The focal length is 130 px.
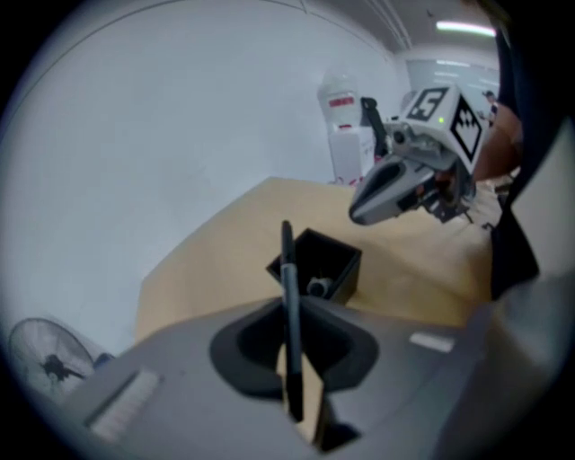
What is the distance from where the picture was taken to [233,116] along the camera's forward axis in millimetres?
553

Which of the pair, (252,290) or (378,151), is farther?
(378,151)

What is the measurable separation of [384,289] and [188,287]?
52.6cm

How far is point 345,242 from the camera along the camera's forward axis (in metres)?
0.30

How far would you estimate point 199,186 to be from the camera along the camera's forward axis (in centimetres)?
59.5

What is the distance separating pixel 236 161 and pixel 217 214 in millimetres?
307

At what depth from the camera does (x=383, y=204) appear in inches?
5.17

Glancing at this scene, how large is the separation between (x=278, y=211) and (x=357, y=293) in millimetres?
366

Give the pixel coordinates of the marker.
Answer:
(290, 314)

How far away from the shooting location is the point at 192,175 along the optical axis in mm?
554

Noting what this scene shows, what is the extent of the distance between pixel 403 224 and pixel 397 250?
8.5cm

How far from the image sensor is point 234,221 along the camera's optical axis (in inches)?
21.85

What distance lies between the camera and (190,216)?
0.61 metres

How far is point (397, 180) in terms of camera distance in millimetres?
126

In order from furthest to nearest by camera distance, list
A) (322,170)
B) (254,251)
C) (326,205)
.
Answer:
(322,170), (326,205), (254,251)

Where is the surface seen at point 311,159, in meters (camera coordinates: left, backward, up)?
(-0.177, -0.992, 0.556)

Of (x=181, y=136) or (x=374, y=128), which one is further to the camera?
(x=374, y=128)

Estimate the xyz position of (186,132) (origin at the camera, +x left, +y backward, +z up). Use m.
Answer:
(0.473, -0.456, 0.451)
